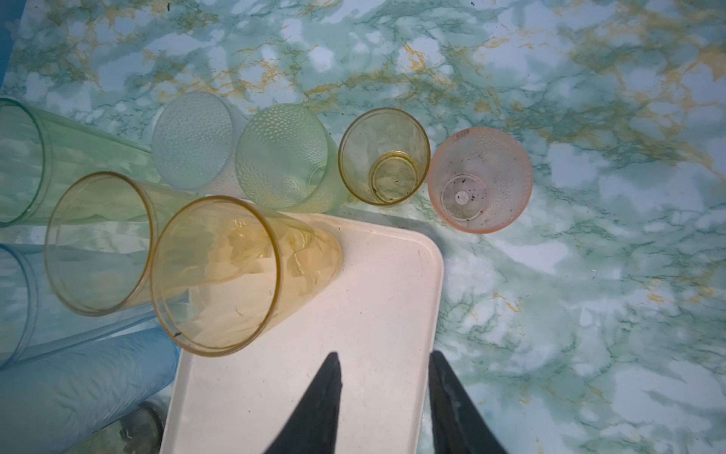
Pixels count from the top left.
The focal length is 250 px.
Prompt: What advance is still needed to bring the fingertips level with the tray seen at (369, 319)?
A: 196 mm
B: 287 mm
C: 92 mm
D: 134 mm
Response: D

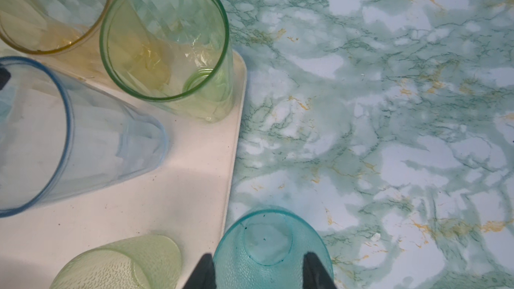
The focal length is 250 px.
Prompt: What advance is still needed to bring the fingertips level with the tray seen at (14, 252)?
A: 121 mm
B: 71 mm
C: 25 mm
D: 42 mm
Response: A

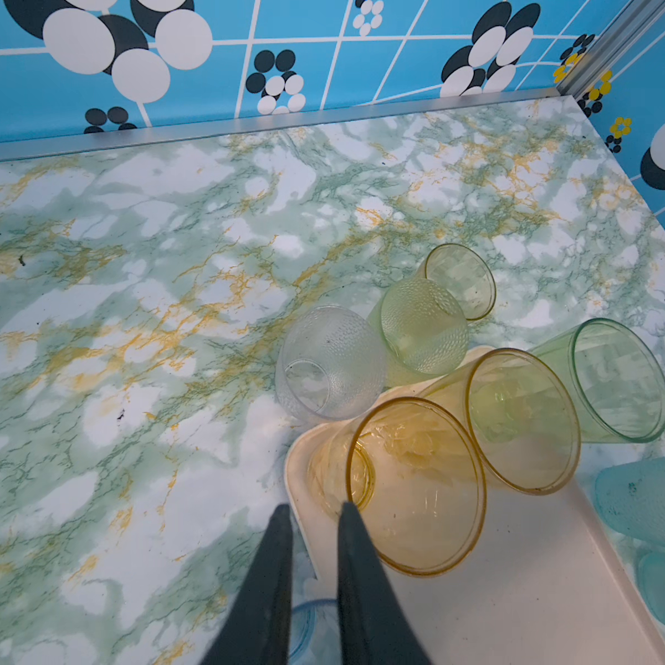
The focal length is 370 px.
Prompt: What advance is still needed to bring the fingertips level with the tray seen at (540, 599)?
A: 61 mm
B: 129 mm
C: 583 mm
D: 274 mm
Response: B

